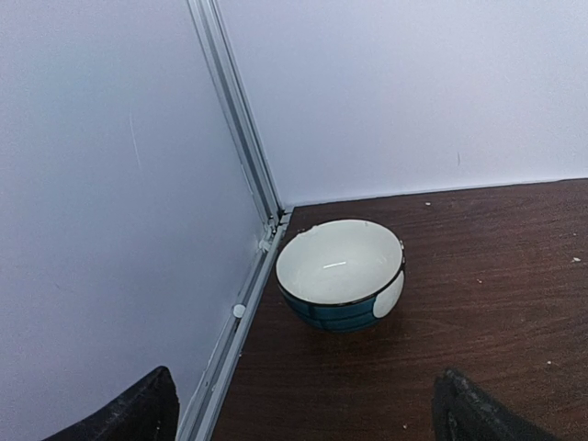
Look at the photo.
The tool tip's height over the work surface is 5 in.
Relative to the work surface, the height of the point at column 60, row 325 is 5 in.
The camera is 9 in above the work surface.
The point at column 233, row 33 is 11 in above the work surface.
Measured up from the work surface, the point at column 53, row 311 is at 6 in.
